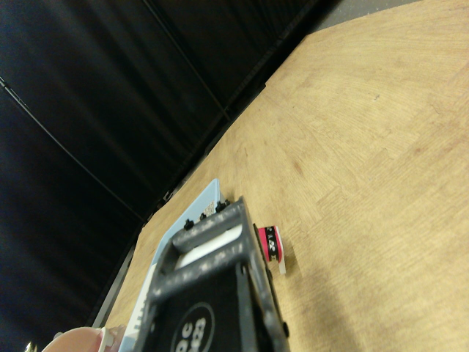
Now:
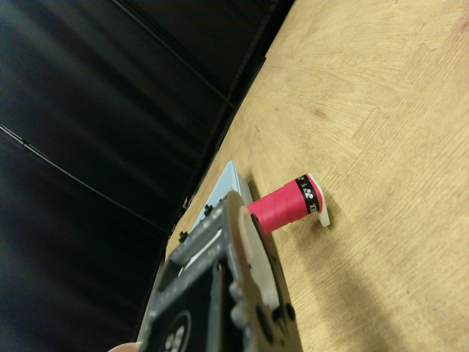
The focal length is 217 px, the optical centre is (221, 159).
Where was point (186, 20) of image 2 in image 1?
[199, 31]
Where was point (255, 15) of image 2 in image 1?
[263, 43]
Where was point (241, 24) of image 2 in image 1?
[249, 48]
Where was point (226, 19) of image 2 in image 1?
[236, 39]
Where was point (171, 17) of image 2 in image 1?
[186, 24]
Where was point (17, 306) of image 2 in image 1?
out of view
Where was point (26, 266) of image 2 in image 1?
out of view
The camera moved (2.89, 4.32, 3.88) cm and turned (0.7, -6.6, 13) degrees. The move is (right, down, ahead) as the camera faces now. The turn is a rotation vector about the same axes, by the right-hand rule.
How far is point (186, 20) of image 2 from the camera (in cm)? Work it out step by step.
In image 1: (199, 31)
Lens distortion: small
Without the rotation = (199, 31) rotated by (-0.7, 6.6, -13) degrees = (197, 41)
Shift in y = 41 − 20 = 21 px
Pixels from centre = 41 − 159 = -118 px
Depth = (focal length × move down − pixels from centre × move ahead) / shift = (217 × 4.32 − (-118) × 3.88) / 21 = (937.44 − (-457.84)) / 21 = 1395.28 / 21 = 66.4 cm
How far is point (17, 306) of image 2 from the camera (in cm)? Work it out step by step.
In image 1: out of view, so can't triangulate
Depth ≈ 59.0 cm
